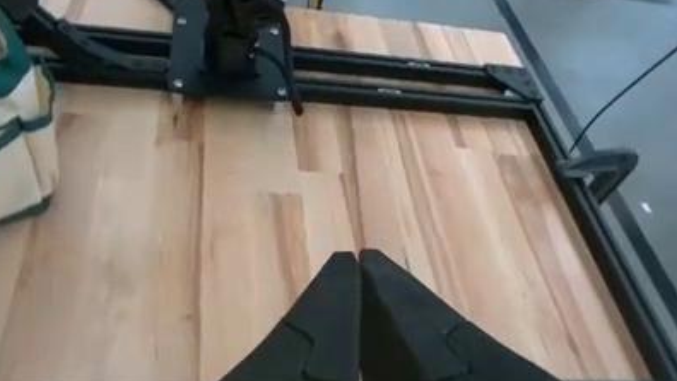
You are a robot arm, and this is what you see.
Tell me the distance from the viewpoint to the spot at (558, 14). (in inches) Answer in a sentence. The estimated depth of the spot at (558, 14) from the camera is 108.2 inches.
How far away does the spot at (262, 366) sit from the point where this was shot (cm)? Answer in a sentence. Relative to the camera, the spot at (262, 366) sits at a depth of 6.2 centimeters.
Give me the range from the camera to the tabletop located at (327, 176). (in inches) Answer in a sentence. The distance from the camera to the tabletop located at (327, 176) is 21.5 inches.
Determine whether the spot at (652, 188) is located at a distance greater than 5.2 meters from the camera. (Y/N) N
